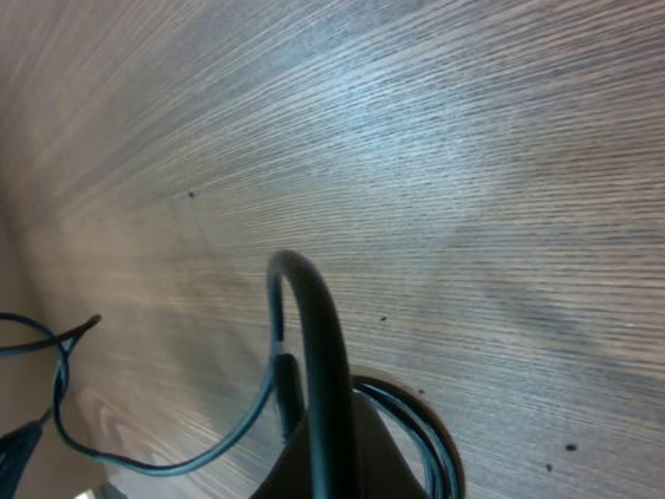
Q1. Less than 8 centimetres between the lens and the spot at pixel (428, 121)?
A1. no

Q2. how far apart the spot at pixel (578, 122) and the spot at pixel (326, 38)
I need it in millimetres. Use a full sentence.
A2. The vector from the spot at pixel (578, 122) to the spot at pixel (326, 38) has a length of 122 millimetres.

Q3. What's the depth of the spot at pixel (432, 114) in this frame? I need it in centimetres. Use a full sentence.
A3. From where the picture was taken, the spot at pixel (432, 114) is about 19.0 centimetres away.

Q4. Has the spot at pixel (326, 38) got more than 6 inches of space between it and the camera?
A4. yes

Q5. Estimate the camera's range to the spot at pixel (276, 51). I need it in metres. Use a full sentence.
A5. The range from the camera to the spot at pixel (276, 51) is 0.240 metres.

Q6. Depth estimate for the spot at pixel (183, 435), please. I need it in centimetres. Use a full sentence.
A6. In this image, the depth of the spot at pixel (183, 435) is roughly 52.4 centimetres.

